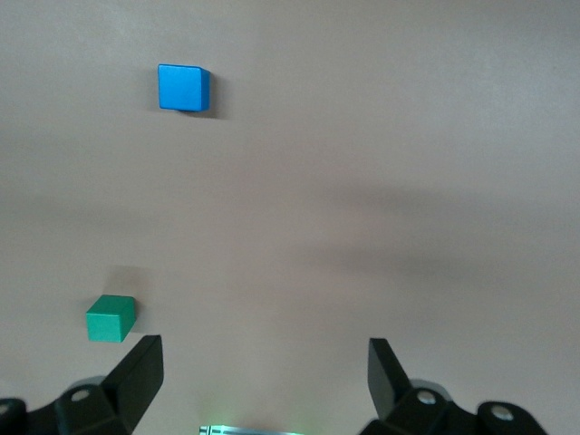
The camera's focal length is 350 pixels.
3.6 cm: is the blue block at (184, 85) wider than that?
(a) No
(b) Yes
b
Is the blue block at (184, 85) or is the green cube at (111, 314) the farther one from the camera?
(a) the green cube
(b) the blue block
a
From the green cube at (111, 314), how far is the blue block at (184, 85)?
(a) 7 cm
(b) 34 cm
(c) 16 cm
b
